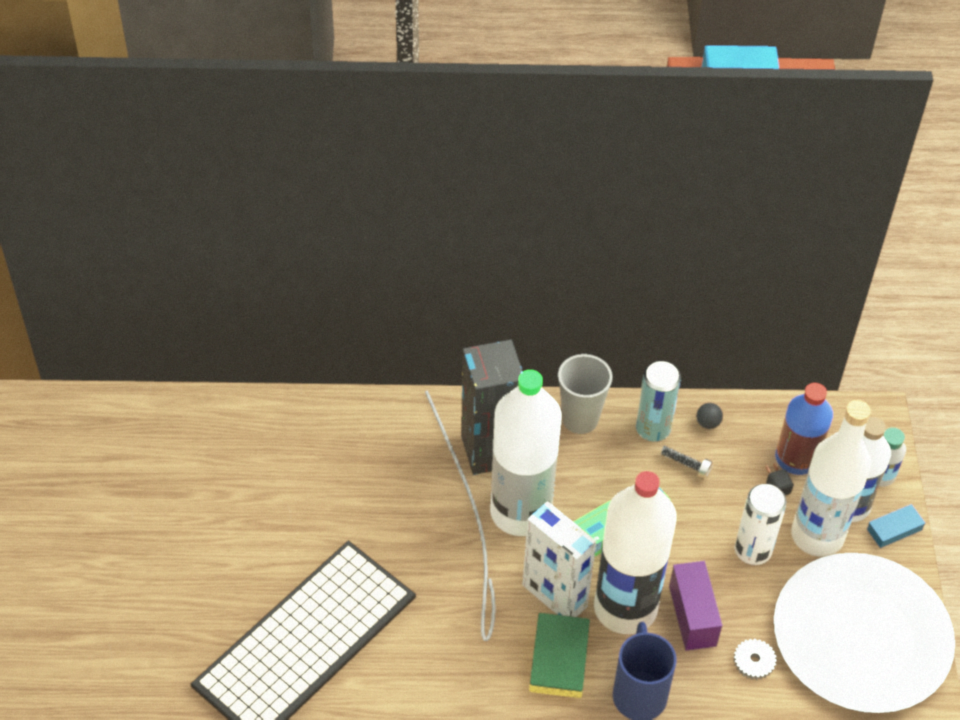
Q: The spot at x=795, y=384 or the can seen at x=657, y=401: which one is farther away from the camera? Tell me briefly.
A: It would be the spot at x=795, y=384.
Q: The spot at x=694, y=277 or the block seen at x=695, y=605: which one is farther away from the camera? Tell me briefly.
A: It would be the spot at x=694, y=277.
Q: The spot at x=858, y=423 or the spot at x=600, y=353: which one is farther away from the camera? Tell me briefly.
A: It would be the spot at x=600, y=353.
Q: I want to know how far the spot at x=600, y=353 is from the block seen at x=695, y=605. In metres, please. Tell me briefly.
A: Estimated: 0.80 m.
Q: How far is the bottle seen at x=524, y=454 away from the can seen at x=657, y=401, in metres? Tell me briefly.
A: Roughly 0.28 m in a straight line.
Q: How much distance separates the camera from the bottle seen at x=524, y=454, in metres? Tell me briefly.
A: Close to 2.30 m.
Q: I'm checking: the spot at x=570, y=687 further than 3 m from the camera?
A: No.
